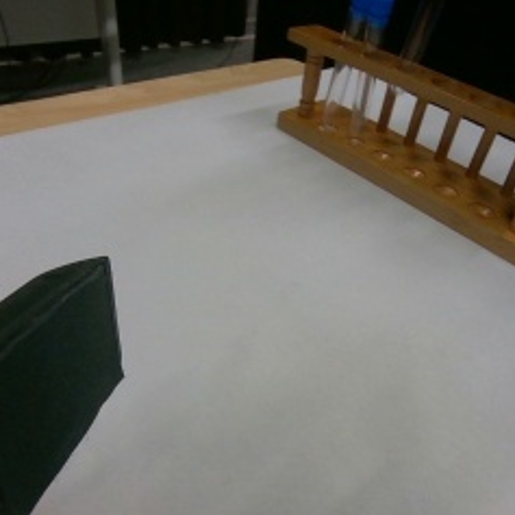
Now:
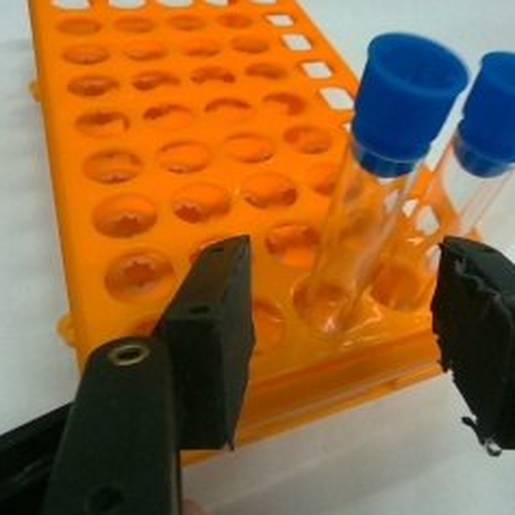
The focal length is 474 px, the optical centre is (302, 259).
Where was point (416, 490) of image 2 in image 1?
out of view
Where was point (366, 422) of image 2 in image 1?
out of view
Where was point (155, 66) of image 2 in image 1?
out of view
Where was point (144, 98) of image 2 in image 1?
out of view
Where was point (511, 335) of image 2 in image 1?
on the gripper
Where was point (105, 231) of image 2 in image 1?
out of view
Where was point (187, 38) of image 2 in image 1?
out of view
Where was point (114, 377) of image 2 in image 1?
on the gripper
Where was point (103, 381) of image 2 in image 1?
on the gripper
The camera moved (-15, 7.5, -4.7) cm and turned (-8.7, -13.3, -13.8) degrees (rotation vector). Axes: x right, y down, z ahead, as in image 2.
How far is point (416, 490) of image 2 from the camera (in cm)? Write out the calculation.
In image 1: out of view, so can't triangulate
Depth by eye ≈ 14.9 cm
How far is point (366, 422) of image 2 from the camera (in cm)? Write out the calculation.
In image 1: out of view, so can't triangulate
Depth by eye ≈ 16.0 cm
